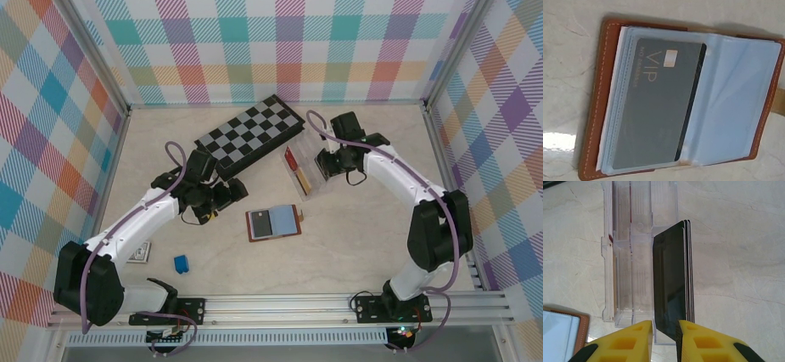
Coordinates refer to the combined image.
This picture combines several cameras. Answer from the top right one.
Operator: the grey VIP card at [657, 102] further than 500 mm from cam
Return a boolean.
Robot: false
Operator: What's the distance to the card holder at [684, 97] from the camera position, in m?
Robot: about 0.24 m
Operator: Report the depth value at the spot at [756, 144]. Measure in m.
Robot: about 0.31 m
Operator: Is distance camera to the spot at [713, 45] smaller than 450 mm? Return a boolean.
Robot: true
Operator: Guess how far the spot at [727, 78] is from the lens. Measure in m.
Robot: about 0.25 m
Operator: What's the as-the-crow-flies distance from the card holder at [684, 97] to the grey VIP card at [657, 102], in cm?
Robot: about 2 cm
